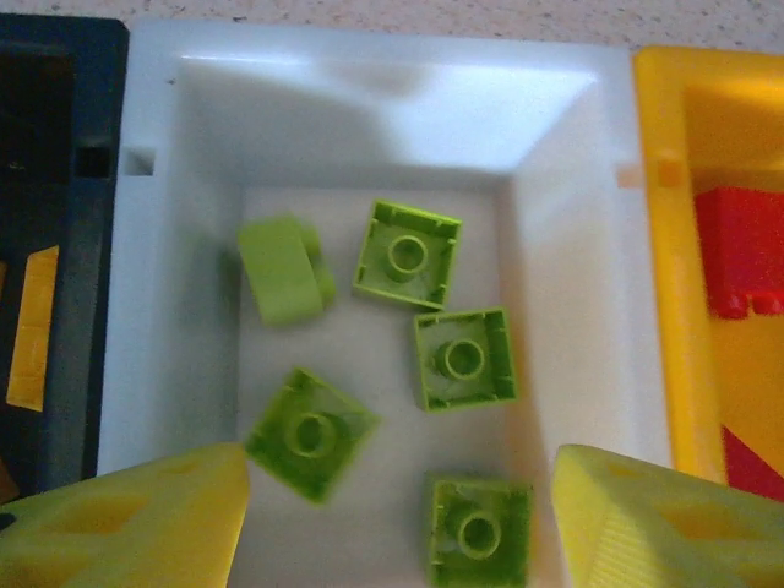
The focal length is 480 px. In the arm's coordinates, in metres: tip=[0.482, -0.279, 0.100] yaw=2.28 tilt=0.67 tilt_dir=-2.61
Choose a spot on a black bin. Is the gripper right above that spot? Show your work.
Black bin: at (61, 123)
Where the gripper would land: (372, 435)
Gap right in the image: about -0.090 m
Gap up in the image: about 0.087 m
Image right, in the arm's axes = (cos(yaw), sin(yaw)) = (cos(2.28), sin(2.28)) = (-0.651, 0.759)
Image up, in the arm's axes = (-sin(yaw), cos(yaw)) = (-0.759, -0.651)
Move = gap right * image right + gap up * image up = -0.090 * (-0.651, 0.759) + 0.087 * (-0.759, -0.651) = (-0.007, -0.125) m
Target = tip + move = (0.482, -0.279) + (-0.007, -0.125) = (0.475, -0.404) m
Distance to move = sqrt((-0.007)^2 + (-0.125)^2) = 0.125 m
Lined up (within 0.02 m)? 0.125 >= 0.02, so no
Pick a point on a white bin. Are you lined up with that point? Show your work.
White bin: at (185, 147)
Where the gripper would land: (372, 435)
Gap right in the image: about -0.052 m
Gap up in the image: about 0.073 m
Image right, in the arm's axes = (cos(yaw), sin(yaw)) = (cos(2.28), sin(2.28)) = (-0.651, 0.759)
Image up, in the arm's axes = (-sin(yaw), cos(yaw)) = (-0.759, -0.651)
Move = gap right * image right + gap up * image up = -0.052 * (-0.651, 0.759) + 0.073 * (-0.759, -0.651) = (-0.022, -0.087) m
Target = tip + move = (0.482, -0.279) + (-0.022, -0.087) = (0.460, -0.366) m
Distance to move = sqrt((-0.022)^2 + (-0.087)^2) = 0.090 m
Lined up (within 0.02 m)? 0.090 >= 0.02, so no
